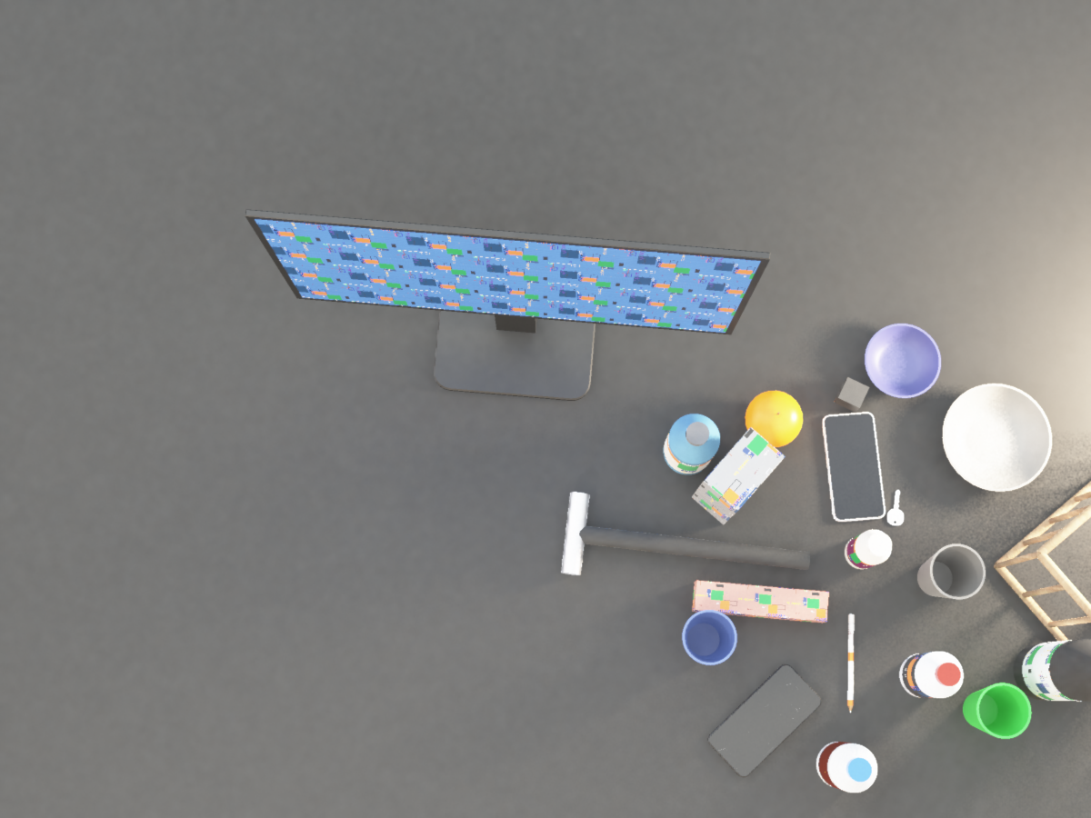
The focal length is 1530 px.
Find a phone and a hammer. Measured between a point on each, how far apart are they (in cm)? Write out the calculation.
Phone: at (853, 466), depth ≈ 210.6 cm
Hammer: at (663, 543), depth ≈ 206.9 cm
Offset across the image ≈ 28.4 cm
Depth offset = 210.6 - 206.9 = 3.7 cm
Straight-line distance = √(offset across the image² + depth offset²) = √(28.4² + 3.7²) = 28.6 cm
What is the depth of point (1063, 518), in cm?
203.0
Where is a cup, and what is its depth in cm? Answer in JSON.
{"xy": [998, 710], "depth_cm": 204.6}
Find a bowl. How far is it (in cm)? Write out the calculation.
Pixel: (996, 437)
Edges: (958, 398), (1035, 476)
Size in pixels = √((1035 - 958)² + (476 - 398)²) = 110 px
Physical size ≈ 14.8 cm
Distance = focal length × physical size / size in pixels = 1530 × 14.8 / 110 = 205.9 cm
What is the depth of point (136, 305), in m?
2.156
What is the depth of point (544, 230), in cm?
217.7
